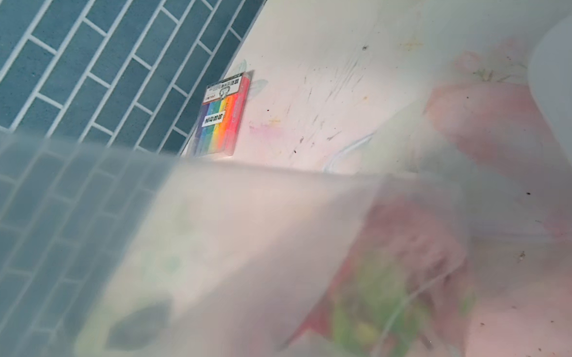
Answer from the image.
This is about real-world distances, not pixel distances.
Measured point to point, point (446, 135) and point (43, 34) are 53.7 cm apart.
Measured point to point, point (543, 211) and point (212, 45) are 57.3 cm apart.
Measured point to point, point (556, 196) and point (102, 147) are 59.8 cm apart.
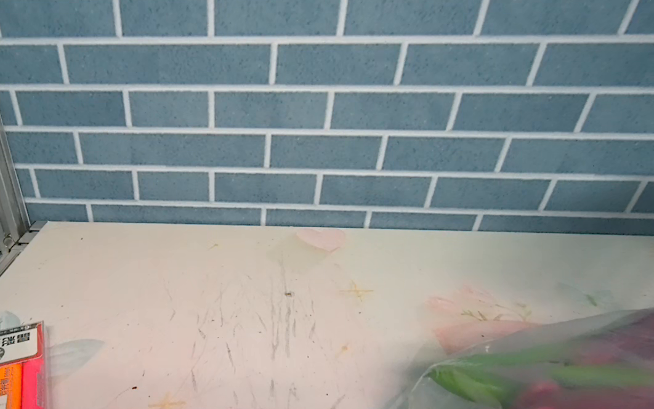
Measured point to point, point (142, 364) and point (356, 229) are 27.7 cm apart.
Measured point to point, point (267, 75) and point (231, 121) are 5.2 cm apart.
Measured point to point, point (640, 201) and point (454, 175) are 20.2 cm apart.
